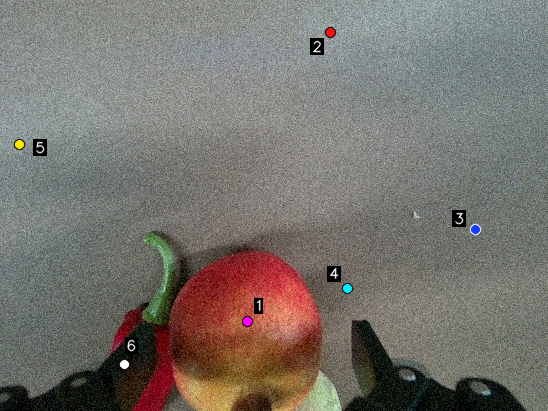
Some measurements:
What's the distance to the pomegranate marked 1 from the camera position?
135 mm.
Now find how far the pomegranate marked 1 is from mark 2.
141 mm.
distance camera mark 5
168 mm.
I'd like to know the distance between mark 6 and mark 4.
133 mm.
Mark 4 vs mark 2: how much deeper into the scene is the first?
44 mm.
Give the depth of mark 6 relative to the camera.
118 mm.
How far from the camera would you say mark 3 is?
200 mm.
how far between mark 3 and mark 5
259 mm.
